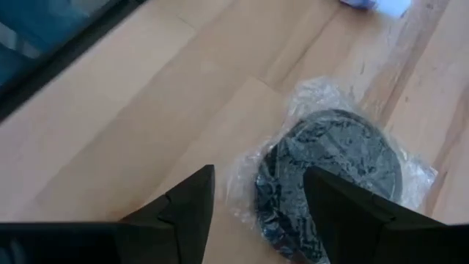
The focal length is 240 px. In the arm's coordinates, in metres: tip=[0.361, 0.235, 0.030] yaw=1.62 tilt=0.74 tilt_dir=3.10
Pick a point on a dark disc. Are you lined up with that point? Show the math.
Dark disc: pixel (334, 142)
Where the gripper would land if lowered vertically: (250, 186)
Error right in the picture ~ 0.049 m
Error up in the picture ~ 0.025 m
Picture right, in the arm's axes = (cos(yaw), sin(yaw)) = (cos(1.62), sin(1.62)) = (-0.049, 0.999)
Picture up, in the arm's axes = (-sin(yaw), cos(yaw)) = (-0.999, -0.049)
Move = error right * picture right + error up * picture up = 0.049 * (-0.049, 0.999) + 0.025 * (-0.999, -0.049) = (-0.027, 0.048) m
Target = tip + move = (0.361, 0.235) + (-0.027, 0.048) = (0.334, 0.283) m
Distance to move = sqrt((-0.027)**2 + 0.048**2) = 0.055 m
Lined up (within 0.02 m)? 0.055 >= 0.02, so no
